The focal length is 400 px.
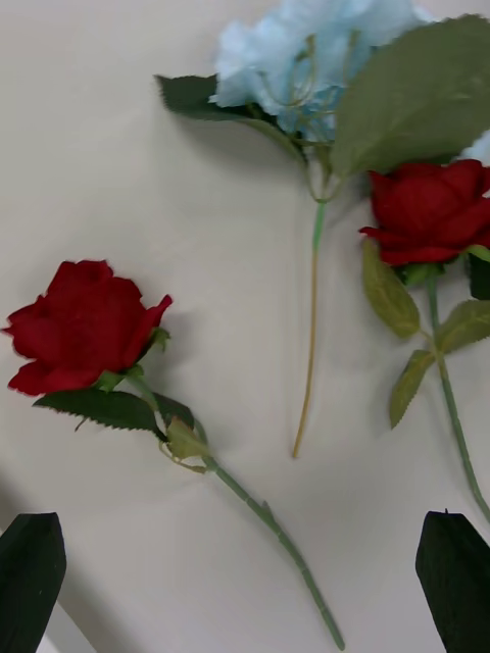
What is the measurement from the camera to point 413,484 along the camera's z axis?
0.291 m

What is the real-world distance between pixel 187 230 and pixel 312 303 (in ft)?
0.328

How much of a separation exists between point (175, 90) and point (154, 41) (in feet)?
0.123

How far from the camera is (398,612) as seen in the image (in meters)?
0.286

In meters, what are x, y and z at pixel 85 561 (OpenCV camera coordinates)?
(-0.099, 0.148, 0.249)

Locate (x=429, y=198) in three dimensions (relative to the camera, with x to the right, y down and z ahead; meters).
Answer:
(0.111, -0.076, 0.237)

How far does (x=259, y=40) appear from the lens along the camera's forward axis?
0.706ft

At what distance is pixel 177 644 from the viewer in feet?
0.844

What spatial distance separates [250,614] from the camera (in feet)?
0.874

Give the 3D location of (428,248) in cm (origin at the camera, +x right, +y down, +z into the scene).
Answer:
(11.0, -4.7, 23.7)

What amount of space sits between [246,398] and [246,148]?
0.568 feet

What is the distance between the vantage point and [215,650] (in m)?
0.262

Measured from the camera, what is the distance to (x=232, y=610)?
0.264 meters

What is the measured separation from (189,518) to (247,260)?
176 mm

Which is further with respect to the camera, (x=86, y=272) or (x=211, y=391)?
(x=211, y=391)

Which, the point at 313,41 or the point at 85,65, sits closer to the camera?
the point at 313,41

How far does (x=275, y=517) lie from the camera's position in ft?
0.892

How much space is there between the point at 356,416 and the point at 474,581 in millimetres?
208

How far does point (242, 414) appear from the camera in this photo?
10.64 inches

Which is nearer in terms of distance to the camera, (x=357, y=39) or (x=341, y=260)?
(x=357, y=39)

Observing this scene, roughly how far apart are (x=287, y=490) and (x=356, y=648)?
0.125 meters
